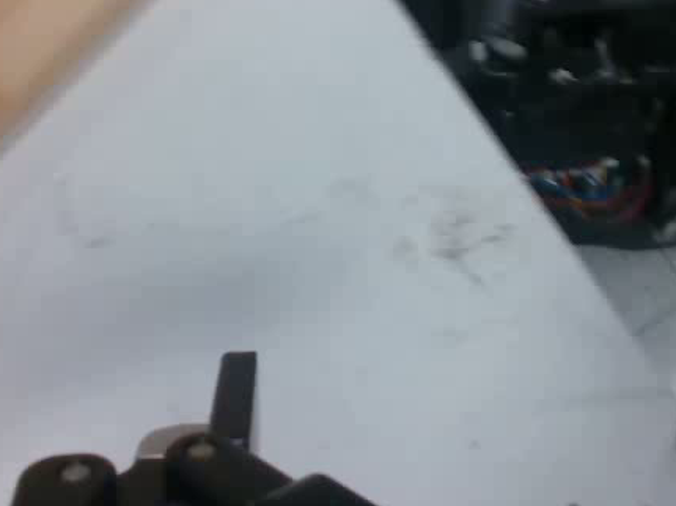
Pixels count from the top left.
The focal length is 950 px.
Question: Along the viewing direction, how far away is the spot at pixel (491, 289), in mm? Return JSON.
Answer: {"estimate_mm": 344}

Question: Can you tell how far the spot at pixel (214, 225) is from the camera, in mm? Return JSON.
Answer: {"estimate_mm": 347}

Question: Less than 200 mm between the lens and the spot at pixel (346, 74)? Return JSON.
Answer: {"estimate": false}

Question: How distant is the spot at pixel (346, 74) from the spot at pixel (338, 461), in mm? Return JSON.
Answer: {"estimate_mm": 140}

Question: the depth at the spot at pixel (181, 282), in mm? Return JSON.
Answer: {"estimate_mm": 345}

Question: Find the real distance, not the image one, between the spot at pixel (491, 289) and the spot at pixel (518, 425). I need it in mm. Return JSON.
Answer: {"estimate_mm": 48}

